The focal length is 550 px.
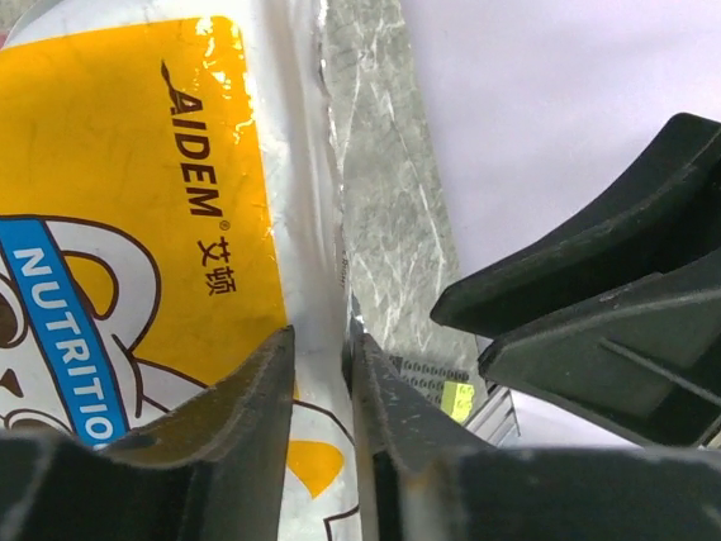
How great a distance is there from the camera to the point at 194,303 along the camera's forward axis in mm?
139

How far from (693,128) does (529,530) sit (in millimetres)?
213

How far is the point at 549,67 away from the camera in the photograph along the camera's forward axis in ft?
1.847

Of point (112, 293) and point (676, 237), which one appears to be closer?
point (112, 293)

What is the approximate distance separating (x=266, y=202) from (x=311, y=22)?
4.1cm

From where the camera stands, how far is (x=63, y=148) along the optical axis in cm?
13.2

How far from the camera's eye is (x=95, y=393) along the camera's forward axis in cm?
14.9

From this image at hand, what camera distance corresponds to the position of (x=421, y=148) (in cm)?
62.9

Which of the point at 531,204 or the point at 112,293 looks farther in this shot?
the point at 531,204

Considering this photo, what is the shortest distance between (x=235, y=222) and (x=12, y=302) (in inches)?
2.71

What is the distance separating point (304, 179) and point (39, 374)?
0.096 m

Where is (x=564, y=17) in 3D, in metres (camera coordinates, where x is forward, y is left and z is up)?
(0.536, -0.198, 0.246)

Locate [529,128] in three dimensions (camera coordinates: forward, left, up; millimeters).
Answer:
(601, -183, 155)

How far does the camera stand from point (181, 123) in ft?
0.419

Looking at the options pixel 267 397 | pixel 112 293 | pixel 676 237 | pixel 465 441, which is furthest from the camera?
pixel 676 237

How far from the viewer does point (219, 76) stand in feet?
0.404

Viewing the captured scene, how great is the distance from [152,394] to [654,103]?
534 mm

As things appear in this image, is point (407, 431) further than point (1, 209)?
No

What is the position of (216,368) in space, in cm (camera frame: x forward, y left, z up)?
(14.2, 3.8, -2.5)

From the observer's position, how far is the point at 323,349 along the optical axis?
140mm

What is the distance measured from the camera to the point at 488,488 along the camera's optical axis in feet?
0.106

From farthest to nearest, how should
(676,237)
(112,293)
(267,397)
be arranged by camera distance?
(676,237) > (112,293) > (267,397)

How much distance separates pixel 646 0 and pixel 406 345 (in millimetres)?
402
